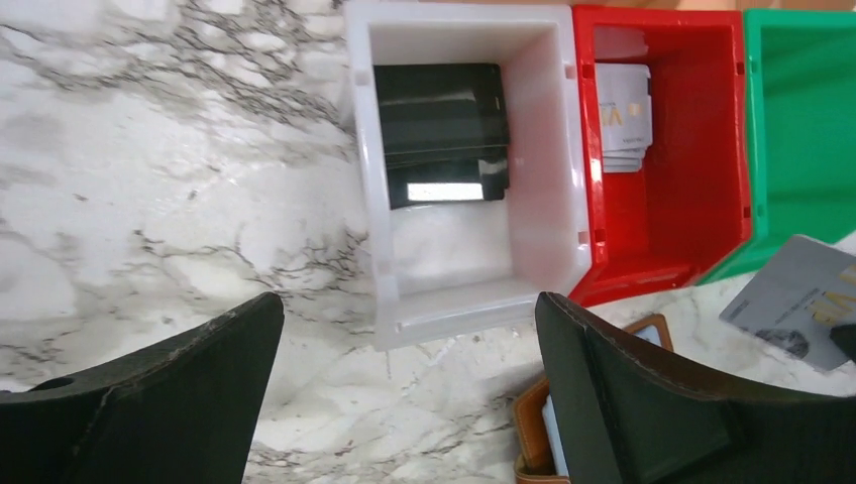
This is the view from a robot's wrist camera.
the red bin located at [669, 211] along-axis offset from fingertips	14.5 centimetres
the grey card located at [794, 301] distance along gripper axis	2.8 centimetres
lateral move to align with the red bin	right: 18.5 centimetres
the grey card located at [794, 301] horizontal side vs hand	right
